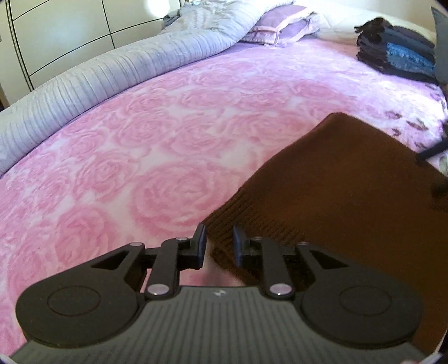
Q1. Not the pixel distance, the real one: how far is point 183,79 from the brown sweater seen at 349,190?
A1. 53.3 centimetres

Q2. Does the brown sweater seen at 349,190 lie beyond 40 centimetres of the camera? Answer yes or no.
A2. No

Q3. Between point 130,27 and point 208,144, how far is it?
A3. 192.2 centimetres

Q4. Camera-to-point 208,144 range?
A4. 29.7 centimetres

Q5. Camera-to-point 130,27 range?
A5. 140.9 centimetres

